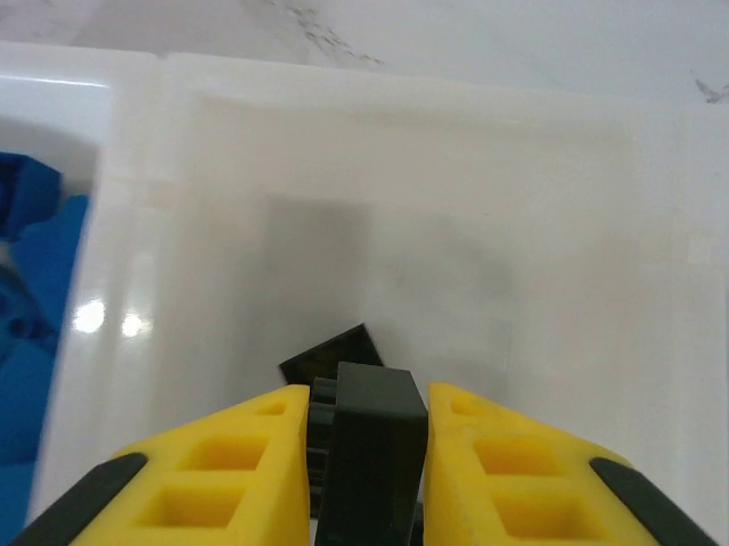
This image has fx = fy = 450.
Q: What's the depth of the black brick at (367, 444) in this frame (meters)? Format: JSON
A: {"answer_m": 0.078}
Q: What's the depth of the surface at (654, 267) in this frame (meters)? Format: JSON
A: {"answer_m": 0.100}
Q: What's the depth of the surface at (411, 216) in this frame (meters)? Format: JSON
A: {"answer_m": 0.177}
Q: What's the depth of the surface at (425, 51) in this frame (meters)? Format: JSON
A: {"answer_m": 0.188}
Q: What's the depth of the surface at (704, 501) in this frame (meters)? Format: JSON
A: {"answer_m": 0.089}
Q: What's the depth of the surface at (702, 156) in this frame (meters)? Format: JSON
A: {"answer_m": 0.099}
